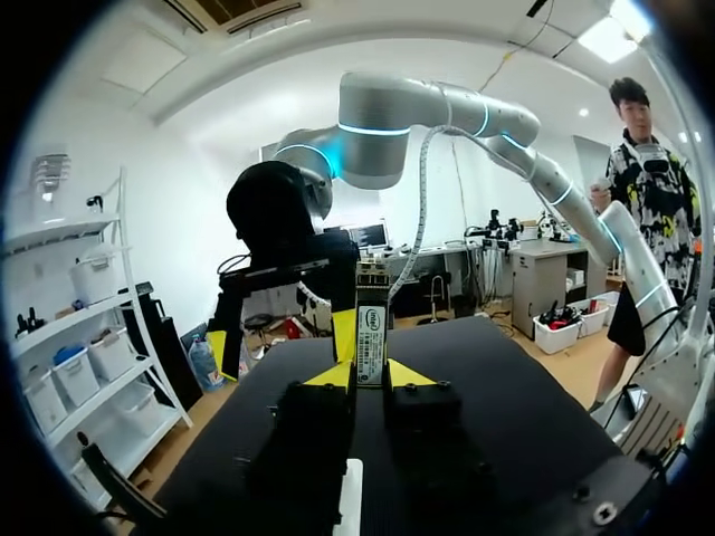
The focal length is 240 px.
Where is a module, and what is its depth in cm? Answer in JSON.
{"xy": [371, 324], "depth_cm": 10.2}
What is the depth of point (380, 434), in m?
0.31
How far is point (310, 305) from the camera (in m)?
1.73
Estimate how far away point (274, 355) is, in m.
0.62
